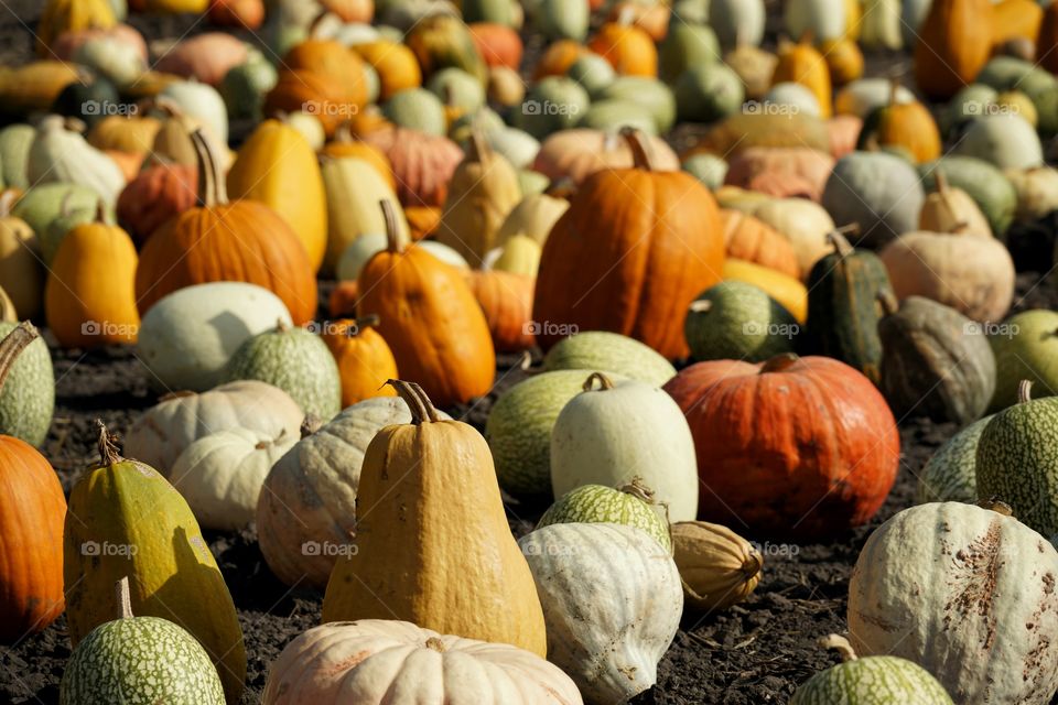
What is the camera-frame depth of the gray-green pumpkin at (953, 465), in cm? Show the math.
Edges: (987, 416), (971, 503)
True size across the line of sight ≈ 32.1 cm
Size in pixels = √((987 - 971)² + (503 - 416)²) = 88 px
Focal length ≈ 1450 px
Depth = focal length · true size / size in pixels = 1450 · 32.1 / 88 = 528.9 cm
